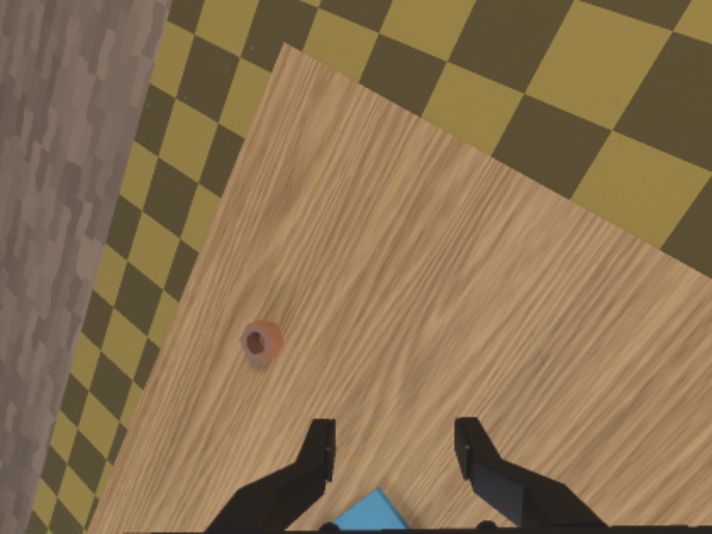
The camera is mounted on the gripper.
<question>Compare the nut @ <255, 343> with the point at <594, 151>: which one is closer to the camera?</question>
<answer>The point at <594, 151>, I think.</answer>
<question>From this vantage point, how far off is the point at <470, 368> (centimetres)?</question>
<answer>Approximately 25.9 centimetres.</answer>
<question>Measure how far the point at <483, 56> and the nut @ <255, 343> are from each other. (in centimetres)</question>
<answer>I'd say 23.7 centimetres.</answer>
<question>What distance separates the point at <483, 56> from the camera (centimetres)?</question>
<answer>About 24.3 centimetres from the camera.</answer>
